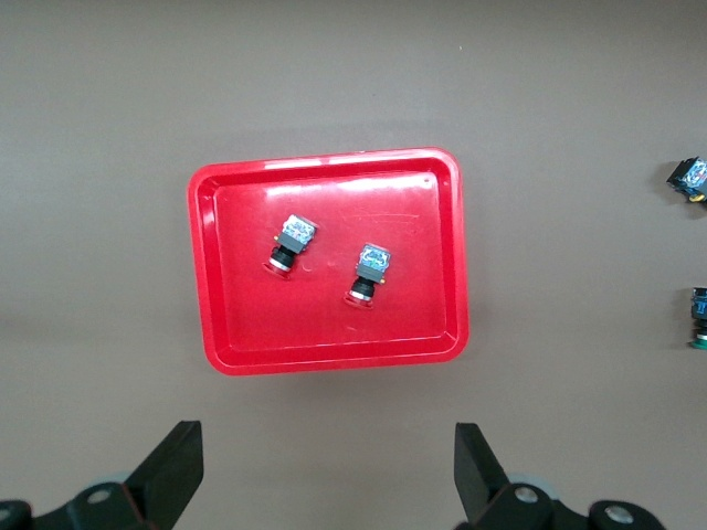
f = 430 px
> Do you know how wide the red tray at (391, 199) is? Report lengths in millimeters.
Roughly 327 millimeters.
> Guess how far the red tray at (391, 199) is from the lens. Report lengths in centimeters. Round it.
The camera is 54 centimeters from the red tray at (391, 199).
